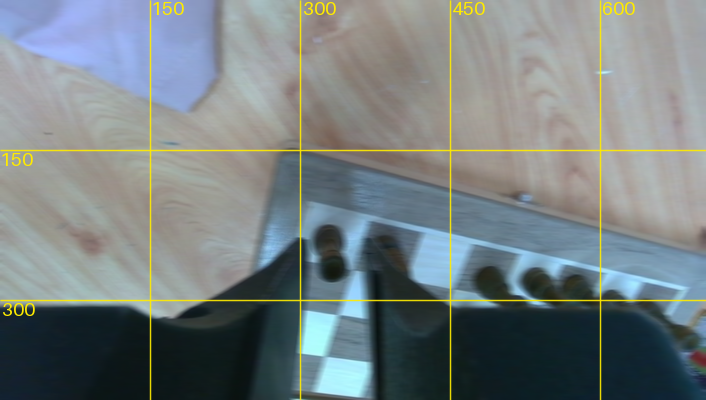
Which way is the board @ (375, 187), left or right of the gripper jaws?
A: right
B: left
A
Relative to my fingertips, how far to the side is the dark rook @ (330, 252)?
3 millimetres to the left
